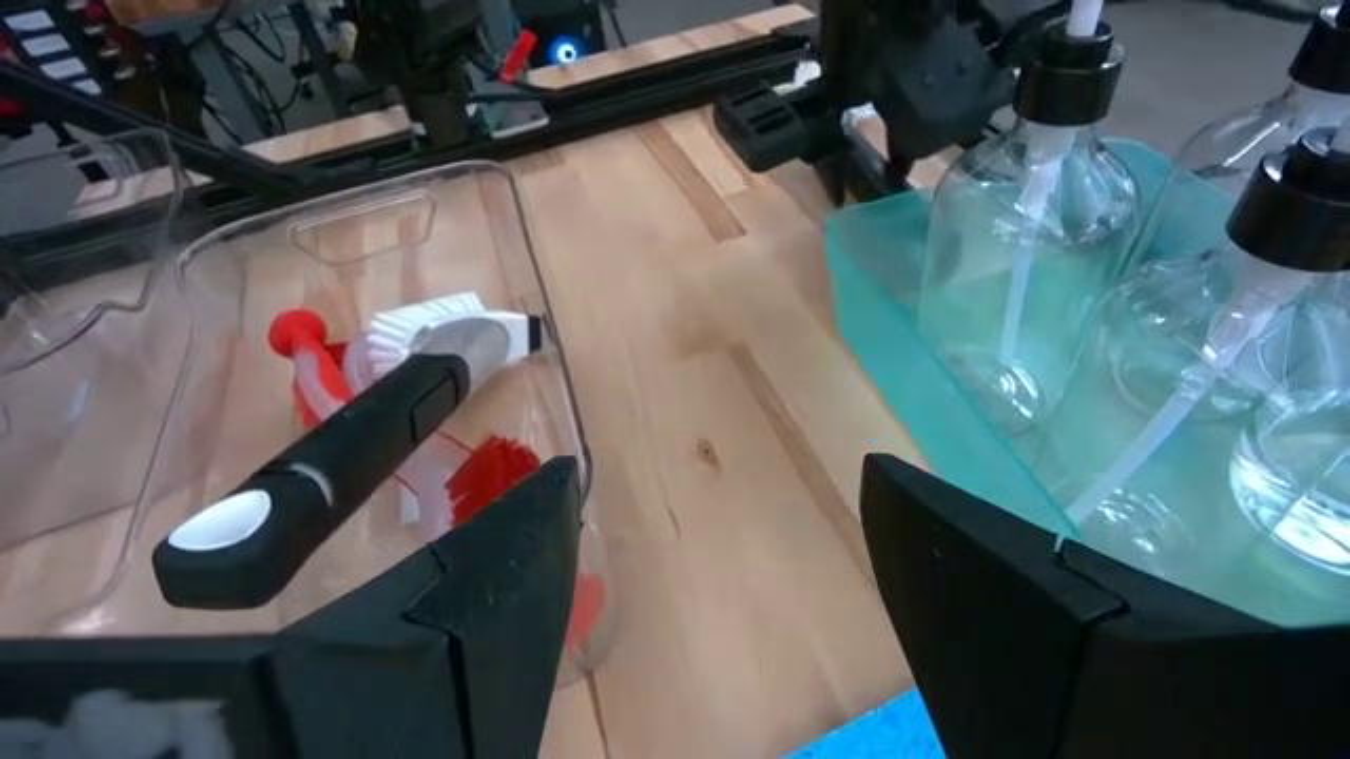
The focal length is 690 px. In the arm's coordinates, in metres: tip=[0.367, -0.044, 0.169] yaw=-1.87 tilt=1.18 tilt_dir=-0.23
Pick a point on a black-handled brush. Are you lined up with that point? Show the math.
Black-handled brush: pixel (317, 475)
Where the gripper would land if lowered vertically: below the picture
Gap right in the picture ≈ -0.147 m
Gap up in the picture ≈ 0.079 m
Picture right, in the arm's axes = (cos(yaw), sin(yaw)) = (cos(-1.87), sin(-1.87)) = (-0.295, -0.956)
Picture up, in the arm's axes = (-sin(yaw), cos(yaw)) = (0.956, -0.295)
Move = gap right × picture right + gap up × picture up = -0.147 × (-0.295, -0.956) + 0.079 × (0.956, -0.295) = (0.119, 0.117) m
Goal = tip + move = (0.367, -0.044) + (0.119, 0.117) = (0.486, 0.073) m
Length of the move = √(0.119² + 0.117²) = 0.167 m
Lined up (within 0.02 m)? 0.167 ≥ 0.02, so no
